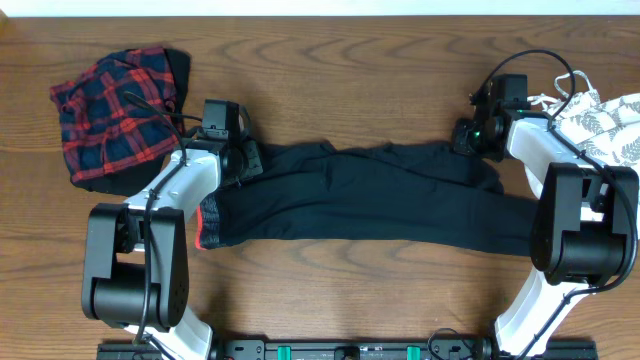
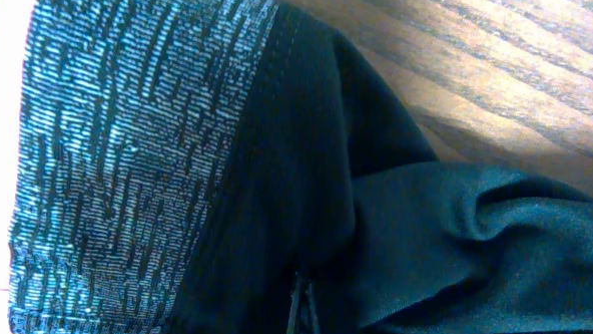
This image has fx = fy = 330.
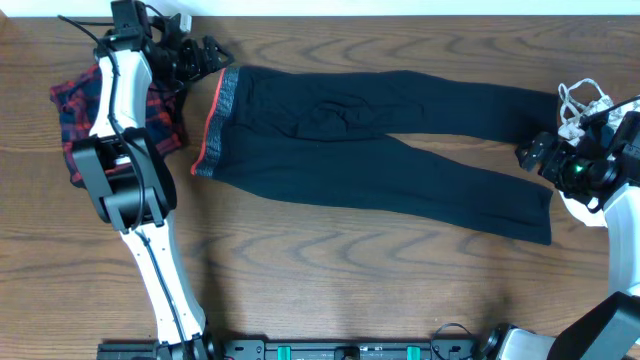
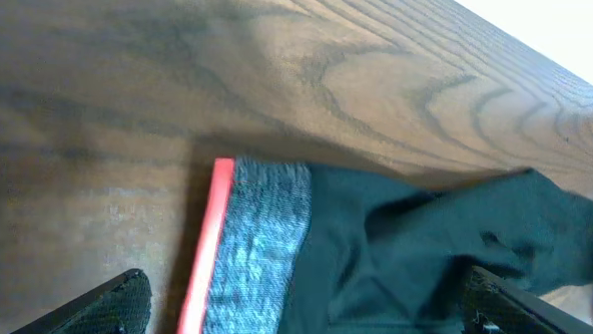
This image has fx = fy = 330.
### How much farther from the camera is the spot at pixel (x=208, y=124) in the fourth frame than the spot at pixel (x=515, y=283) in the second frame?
1.9 in

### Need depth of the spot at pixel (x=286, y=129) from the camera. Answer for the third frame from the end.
~3.3 in

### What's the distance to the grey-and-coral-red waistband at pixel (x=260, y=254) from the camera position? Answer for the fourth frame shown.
~5.7 in

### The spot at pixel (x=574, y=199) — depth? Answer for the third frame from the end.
~4.6 in

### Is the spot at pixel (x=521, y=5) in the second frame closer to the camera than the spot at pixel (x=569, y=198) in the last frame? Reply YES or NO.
YES

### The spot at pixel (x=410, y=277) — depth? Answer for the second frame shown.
~4.1 in

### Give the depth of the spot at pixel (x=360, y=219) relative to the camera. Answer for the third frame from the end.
~4.0 in

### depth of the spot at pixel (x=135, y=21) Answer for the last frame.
~5.5 in

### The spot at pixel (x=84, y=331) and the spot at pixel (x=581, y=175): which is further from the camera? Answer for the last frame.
the spot at pixel (x=581, y=175)

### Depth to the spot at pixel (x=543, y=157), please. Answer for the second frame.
~4.9 in

